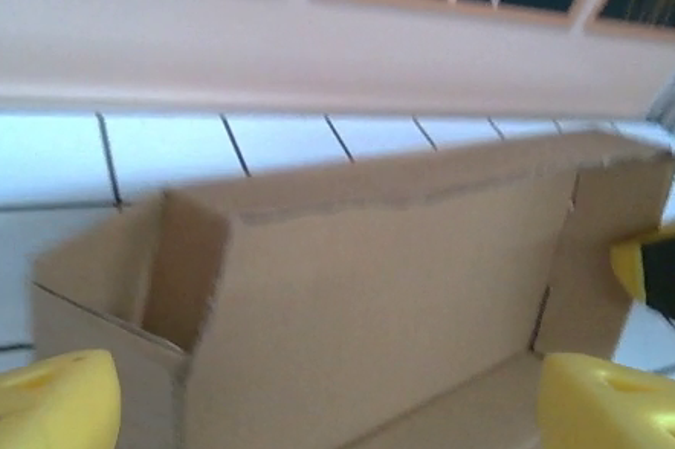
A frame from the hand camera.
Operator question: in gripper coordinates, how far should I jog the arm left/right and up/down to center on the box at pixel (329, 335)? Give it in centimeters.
0.3 right, 11.8 down
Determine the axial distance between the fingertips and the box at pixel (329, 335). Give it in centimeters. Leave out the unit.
14.0
